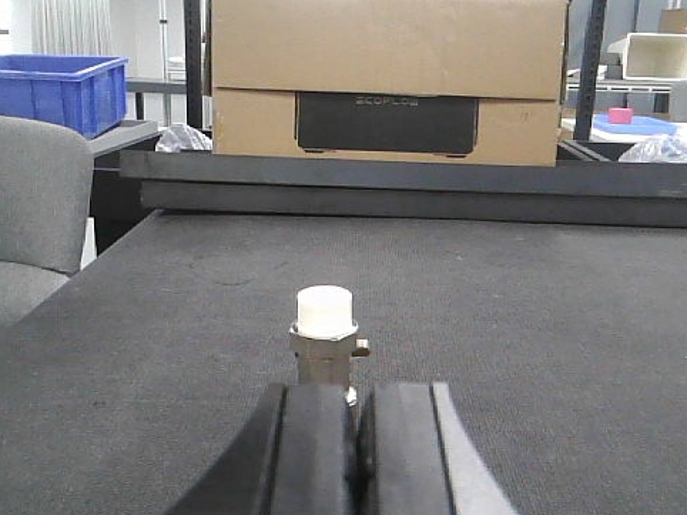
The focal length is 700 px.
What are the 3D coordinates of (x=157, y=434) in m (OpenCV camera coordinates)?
(-0.113, 0.108, 0.435)

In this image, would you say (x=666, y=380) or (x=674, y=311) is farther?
(x=674, y=311)

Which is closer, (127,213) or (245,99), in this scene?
(245,99)

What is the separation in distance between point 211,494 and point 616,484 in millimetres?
369

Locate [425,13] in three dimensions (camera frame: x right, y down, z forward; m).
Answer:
(0.100, -0.298, 0.850)

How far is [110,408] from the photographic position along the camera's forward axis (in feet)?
1.513

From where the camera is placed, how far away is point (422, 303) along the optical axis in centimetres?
65.4

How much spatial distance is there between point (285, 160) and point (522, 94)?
0.307m

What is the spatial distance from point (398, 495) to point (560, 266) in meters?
0.722

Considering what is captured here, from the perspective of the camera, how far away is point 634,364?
1.783ft

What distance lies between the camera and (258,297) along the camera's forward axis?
2.149ft

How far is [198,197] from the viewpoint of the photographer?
90.1 cm

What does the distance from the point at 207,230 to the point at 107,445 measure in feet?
1.524

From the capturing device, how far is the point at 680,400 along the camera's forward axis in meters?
0.490

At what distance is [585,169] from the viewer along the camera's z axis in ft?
3.084

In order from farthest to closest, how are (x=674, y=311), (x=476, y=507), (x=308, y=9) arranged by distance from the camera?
(x=308, y=9), (x=674, y=311), (x=476, y=507)

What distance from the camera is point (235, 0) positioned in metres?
0.848
